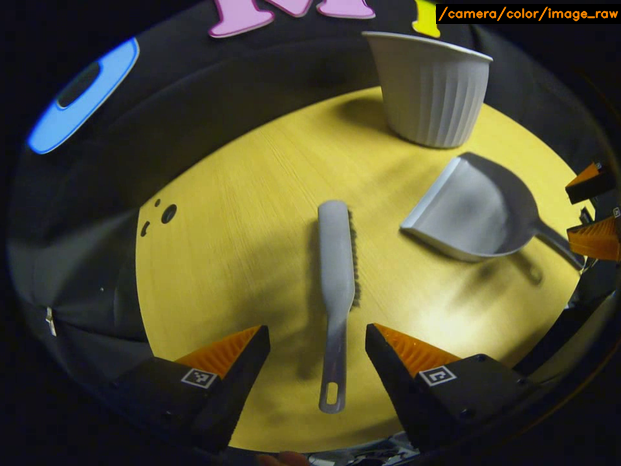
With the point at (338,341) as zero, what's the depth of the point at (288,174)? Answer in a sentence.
The front-to-back separation from the point at (338,341) back to the point at (288,174) is 187 mm.
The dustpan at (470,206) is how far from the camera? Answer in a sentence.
The dustpan at (470,206) has a depth from the camera of 234 mm.
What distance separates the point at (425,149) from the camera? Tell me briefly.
The point at (425,149) is at a depth of 301 mm.
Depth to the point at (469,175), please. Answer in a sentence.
Seen from the camera, the point at (469,175) lies at a depth of 253 mm.
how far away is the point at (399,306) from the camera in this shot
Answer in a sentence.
Relative to the camera, the point at (399,306) sits at a depth of 208 mm.
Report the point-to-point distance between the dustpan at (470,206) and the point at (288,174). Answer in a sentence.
The segment joining the dustpan at (470,206) and the point at (288,174) has a length of 299 mm.
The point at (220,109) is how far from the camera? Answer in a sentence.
From where the picture was taken, the point at (220,109) is about 313 mm away.
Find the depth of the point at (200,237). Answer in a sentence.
The camera is separated from the point at (200,237) by 330 mm.
